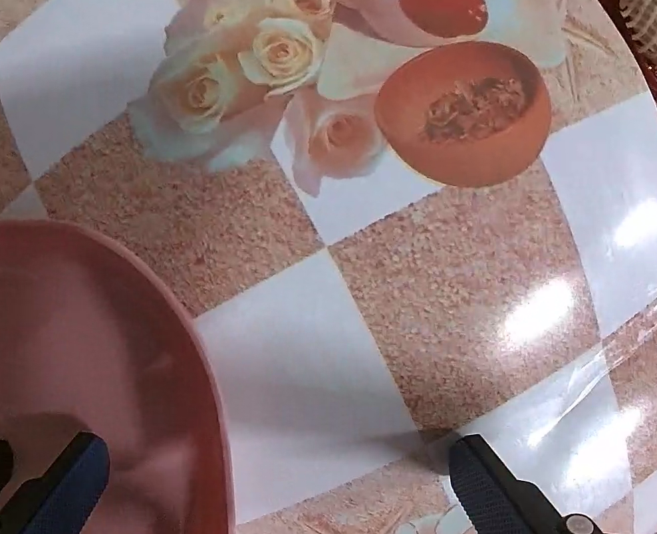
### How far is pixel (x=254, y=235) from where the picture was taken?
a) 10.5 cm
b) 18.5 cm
a) 10.5 cm

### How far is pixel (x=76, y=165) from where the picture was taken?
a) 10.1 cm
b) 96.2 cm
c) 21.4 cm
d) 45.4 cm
a) 10.1 cm

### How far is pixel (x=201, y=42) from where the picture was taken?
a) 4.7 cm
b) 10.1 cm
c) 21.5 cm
b) 10.1 cm

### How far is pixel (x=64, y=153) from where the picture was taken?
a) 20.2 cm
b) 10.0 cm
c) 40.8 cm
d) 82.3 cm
b) 10.0 cm

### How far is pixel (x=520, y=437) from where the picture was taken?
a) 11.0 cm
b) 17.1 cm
a) 11.0 cm

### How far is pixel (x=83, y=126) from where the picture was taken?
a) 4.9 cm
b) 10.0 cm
b) 10.0 cm

